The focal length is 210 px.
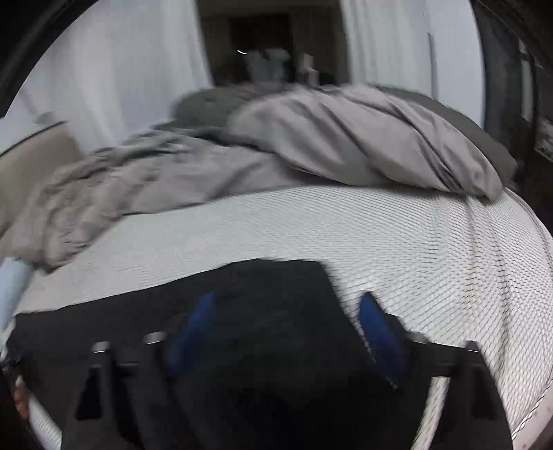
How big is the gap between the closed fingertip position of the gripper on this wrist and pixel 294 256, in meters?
0.149

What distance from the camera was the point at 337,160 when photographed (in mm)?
358

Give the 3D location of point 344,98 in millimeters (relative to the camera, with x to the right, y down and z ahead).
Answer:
(117, -273, 343)

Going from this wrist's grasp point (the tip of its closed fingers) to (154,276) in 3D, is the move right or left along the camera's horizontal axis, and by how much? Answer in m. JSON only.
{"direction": "left", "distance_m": 0.207}

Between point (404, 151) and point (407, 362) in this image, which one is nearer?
point (407, 362)

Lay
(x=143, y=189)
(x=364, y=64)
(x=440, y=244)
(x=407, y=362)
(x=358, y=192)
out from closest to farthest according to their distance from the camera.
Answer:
(x=407, y=362), (x=440, y=244), (x=358, y=192), (x=143, y=189), (x=364, y=64)

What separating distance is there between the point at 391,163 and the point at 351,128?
91 mm

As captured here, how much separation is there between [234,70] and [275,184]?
2677mm

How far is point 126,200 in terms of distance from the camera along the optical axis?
457 millimetres

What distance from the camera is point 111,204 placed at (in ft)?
1.451

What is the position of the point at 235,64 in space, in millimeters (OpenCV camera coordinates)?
(-626, -2222, 2002)

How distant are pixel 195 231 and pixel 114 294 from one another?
0.630 feet

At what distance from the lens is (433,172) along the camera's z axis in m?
0.284

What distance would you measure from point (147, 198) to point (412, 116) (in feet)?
1.992

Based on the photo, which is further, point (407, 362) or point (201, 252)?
point (201, 252)

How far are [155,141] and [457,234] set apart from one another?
0.745m

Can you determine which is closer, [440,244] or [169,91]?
[440,244]

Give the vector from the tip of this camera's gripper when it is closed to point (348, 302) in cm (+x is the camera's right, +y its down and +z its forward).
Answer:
(6.5, 3.1, 7.8)

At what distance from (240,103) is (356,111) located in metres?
0.334

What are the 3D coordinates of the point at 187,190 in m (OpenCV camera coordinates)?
(-0.218, -0.106, 0.432)

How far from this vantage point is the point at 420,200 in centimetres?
30.9

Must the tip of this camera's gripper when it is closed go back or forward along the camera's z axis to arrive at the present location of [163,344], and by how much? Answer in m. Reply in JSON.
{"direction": "back", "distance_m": 0.062}

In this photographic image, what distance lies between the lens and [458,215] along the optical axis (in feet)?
0.840

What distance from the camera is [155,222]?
42.1cm

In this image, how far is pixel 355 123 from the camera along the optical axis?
1.041ft

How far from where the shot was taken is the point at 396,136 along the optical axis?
11.55 inches

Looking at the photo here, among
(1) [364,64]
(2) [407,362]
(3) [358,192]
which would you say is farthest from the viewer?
(1) [364,64]
